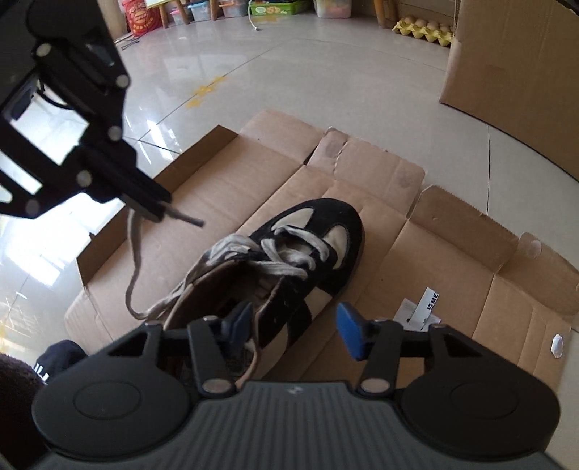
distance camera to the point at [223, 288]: 202 millimetres
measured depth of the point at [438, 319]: 238 millimetres
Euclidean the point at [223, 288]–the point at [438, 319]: 207 millimetres
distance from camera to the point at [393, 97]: 453 millimetres
